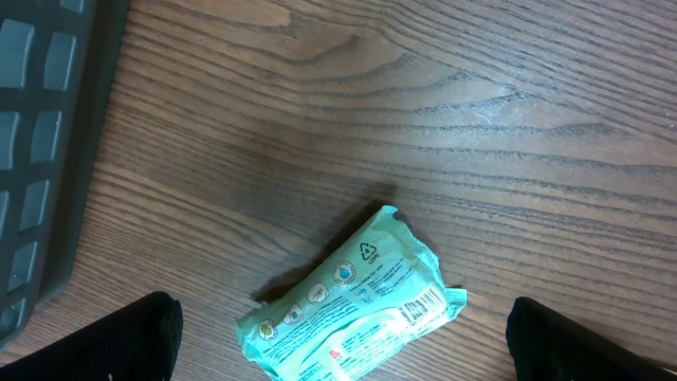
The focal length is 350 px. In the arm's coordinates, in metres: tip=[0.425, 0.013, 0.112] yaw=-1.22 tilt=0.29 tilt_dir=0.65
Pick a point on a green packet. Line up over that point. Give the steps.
Green packet: pixel (372, 300)
Going straight down, the gripper lands at: (356, 212)
Offset right in the image: about 0.012 m
Offset up in the image: about -0.044 m
Image right, in the arm's axes = (cos(yaw), sin(yaw)) = (cos(-1.22), sin(-1.22)) = (0.344, -0.939)
Image up, in the arm's axes = (-sin(yaw), cos(yaw)) = (0.939, 0.344)
Move = offset right * image right + offset up * image up = 0.012 * (0.344, -0.939) + (-0.044) * (0.939, 0.344) = (-0.037, -0.026) m
Target = tip + move = (0.425, 0.013) + (-0.037, -0.026) = (0.388, -0.013) m
Distance to move = sqrt((-0.037)^2 + (-0.026)^2) = 0.045 m
Lined up before moving (within 0.02 m)? 0.045 >= 0.02, so no
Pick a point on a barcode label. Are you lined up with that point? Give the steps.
Barcode label: pixel (426, 307)
Going straight down, the gripper lands at: (356, 212)
Offset right in the image: about 0.043 m
Offset up in the image: about -0.050 m
Image right, in the arm's axes = (cos(yaw), sin(yaw)) = (cos(-1.22), sin(-1.22)) = (0.344, -0.939)
Image up, in the arm's axes = (-sin(yaw), cos(yaw)) = (0.939, 0.344)
Move = offset right * image right + offset up * image up = 0.043 * (0.344, -0.939) + (-0.050) * (0.939, 0.344) = (-0.032, -0.058) m
Target = tip + move = (0.425, 0.013) + (-0.032, -0.058) = (0.393, -0.045) m
Distance to move = sqrt((-0.032)^2 + (-0.058)^2) = 0.066 m
Lined up (within 0.02 m)? 0.066 >= 0.02, so no
